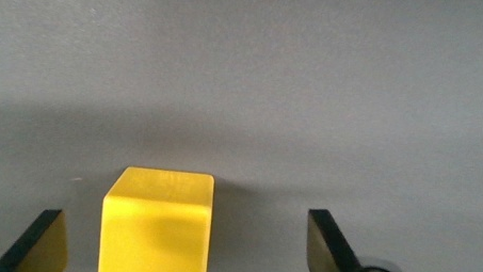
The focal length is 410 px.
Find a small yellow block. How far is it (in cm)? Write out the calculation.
Pixel: (156, 220)
Endpoints: (101, 233), (208, 242)
Apparent size = √((208 − 101)² + (242 − 233)²) = 107 px
Actual size ≈ 4.6 cm
Depth = focal length × actual size / apparent size = 410 × 4.6 / 107 = 17.6 cm
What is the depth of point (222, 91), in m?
0.224
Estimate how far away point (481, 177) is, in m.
0.224
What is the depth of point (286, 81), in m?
0.223
